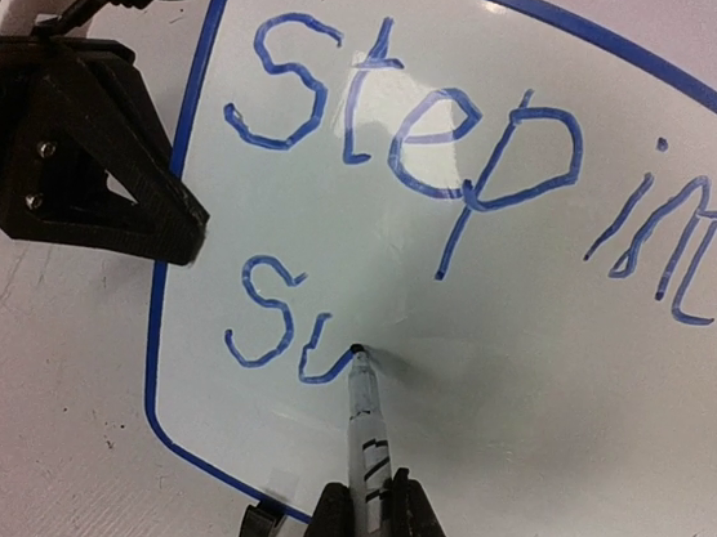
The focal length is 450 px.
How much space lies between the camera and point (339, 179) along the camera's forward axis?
0.12 m

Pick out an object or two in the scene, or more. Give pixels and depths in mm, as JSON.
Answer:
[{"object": "marker", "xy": [368, 419], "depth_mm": 104}]

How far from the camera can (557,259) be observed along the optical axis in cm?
11.3

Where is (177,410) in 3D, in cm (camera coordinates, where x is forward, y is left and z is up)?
(17.3, 7.8, -6.0)

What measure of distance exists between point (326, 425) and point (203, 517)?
9.9 cm

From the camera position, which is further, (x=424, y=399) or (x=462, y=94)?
(x=424, y=399)

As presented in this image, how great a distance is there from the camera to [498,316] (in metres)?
0.12

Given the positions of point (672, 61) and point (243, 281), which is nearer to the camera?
point (672, 61)

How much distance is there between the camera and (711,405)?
0.361 feet

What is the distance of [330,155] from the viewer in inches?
4.78

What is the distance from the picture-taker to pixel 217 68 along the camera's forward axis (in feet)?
0.40

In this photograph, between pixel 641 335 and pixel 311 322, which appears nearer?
pixel 641 335

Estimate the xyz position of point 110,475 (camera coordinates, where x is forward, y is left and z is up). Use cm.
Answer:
(18.9, 13.0, -10.7)

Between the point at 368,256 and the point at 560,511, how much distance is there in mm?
121

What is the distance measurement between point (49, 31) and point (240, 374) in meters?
0.15

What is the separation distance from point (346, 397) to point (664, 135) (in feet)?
0.41

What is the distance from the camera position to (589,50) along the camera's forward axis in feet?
0.31

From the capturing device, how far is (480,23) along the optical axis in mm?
99
